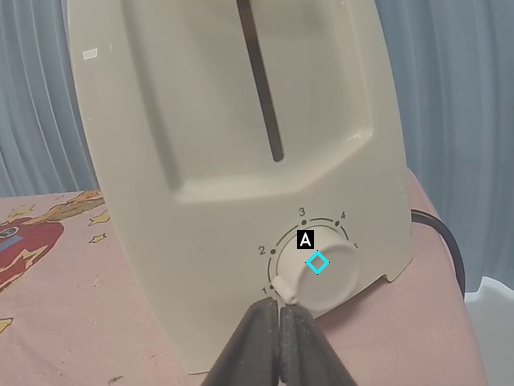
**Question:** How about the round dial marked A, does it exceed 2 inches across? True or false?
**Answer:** false

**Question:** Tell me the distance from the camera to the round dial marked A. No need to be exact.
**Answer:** That's 3 inches.

